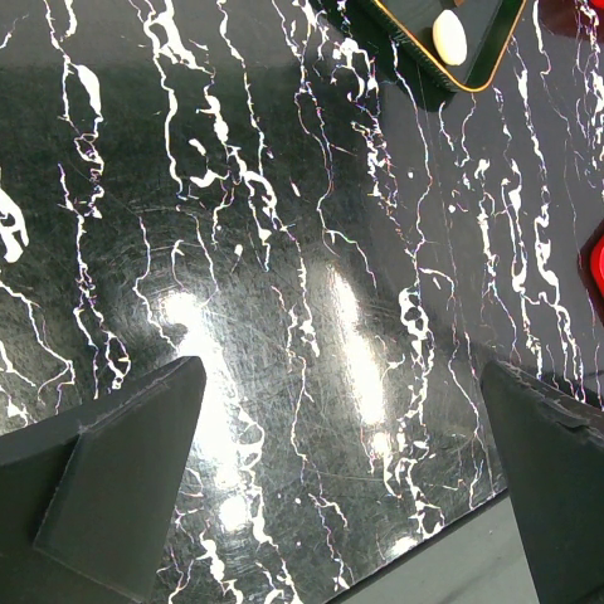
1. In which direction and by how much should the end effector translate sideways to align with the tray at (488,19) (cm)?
12.3 cm right
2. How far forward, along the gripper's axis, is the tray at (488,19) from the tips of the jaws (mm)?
391 mm
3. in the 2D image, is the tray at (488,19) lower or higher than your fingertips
higher
